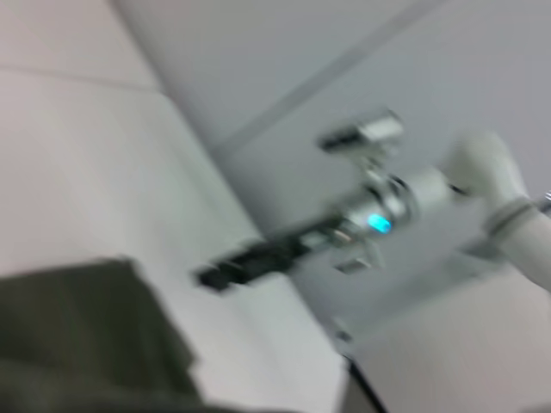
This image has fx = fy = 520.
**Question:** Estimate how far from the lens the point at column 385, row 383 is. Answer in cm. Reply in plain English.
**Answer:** Somewhere near 275.1cm.

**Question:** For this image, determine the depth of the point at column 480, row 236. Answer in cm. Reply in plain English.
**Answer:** Estimated at 85.1cm.

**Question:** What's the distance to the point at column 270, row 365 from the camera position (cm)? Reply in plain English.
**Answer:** The point at column 270, row 365 sits about 68.7cm away.

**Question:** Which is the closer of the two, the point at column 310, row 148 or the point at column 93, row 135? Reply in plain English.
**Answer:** The point at column 93, row 135 is in front.

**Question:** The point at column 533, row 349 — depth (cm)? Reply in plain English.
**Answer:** Estimated at 253.9cm.

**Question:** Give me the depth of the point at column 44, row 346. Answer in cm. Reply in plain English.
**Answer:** Close to 38.0cm.

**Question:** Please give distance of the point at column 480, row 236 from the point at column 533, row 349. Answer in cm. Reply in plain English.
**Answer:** It's about 202.4cm.

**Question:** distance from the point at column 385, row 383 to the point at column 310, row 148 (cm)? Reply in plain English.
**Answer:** Best guess: 219.8cm.

